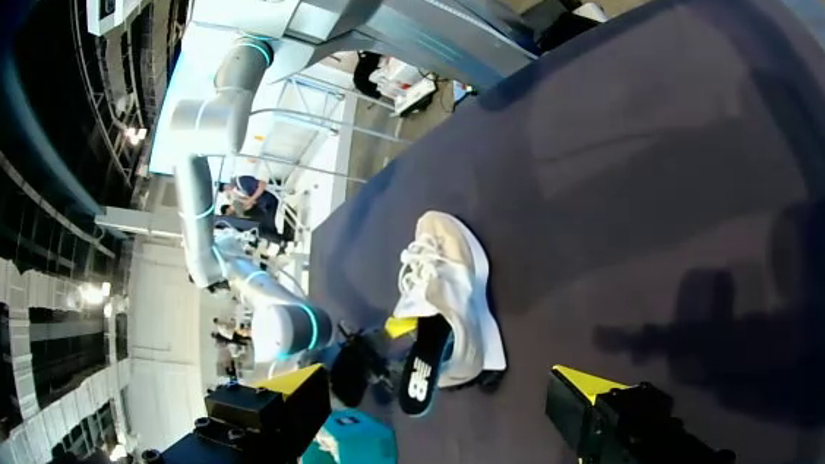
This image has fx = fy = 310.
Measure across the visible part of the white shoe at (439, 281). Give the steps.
Actual size ≈ 26.6 cm
Edge pixels: (427, 213), (458, 384)
Apparent size = √((458 − 427)² + (384 − 213)²) = 174 px
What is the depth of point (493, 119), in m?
0.499
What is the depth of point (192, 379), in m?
5.032
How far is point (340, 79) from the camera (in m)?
2.884
